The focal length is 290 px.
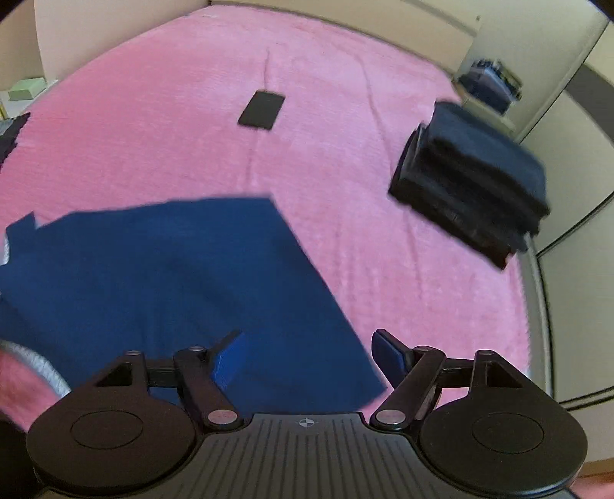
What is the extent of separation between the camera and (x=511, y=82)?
1054 millimetres

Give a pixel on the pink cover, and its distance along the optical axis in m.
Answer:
[345,115], 0.716 m

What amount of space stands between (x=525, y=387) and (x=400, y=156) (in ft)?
2.216

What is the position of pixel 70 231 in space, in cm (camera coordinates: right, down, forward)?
(-41.5, -5.8, 36.3)

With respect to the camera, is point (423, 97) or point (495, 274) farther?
point (423, 97)

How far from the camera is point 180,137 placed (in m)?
0.530

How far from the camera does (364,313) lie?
440 millimetres

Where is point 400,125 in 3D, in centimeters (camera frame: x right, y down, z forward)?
(28.0, -43.1, 77.6)

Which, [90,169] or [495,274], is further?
[495,274]

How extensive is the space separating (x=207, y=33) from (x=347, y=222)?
3.785 feet

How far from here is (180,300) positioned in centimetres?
37.1

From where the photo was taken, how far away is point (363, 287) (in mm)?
465

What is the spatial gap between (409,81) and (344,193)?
35.58 inches

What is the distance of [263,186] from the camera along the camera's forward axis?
1.688ft

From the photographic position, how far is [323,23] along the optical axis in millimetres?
1169

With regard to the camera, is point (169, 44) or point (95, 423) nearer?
point (95, 423)

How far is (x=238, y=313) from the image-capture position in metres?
0.384

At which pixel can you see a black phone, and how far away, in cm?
[262,110], 63.2 cm

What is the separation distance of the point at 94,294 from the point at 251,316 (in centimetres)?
24.6
